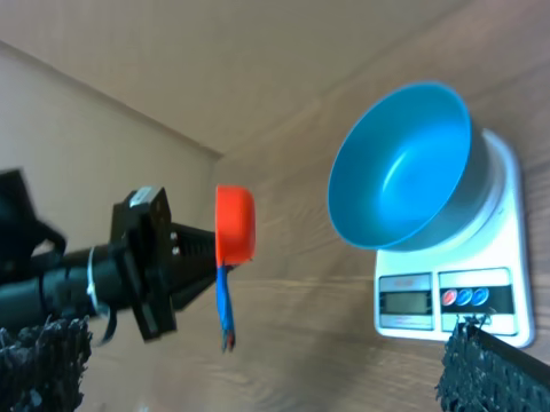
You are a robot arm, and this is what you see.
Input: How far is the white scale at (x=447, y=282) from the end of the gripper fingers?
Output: That's about 30.2 centimeters.
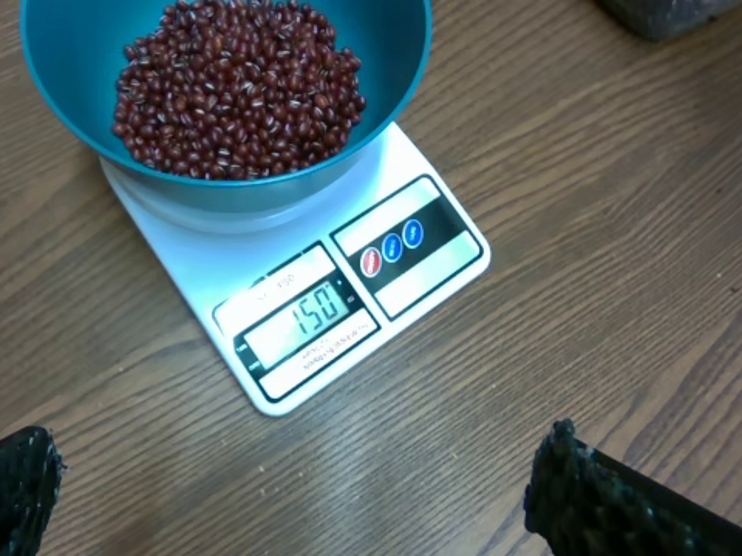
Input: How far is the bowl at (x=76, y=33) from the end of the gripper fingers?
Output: That's about 22.1 centimeters.
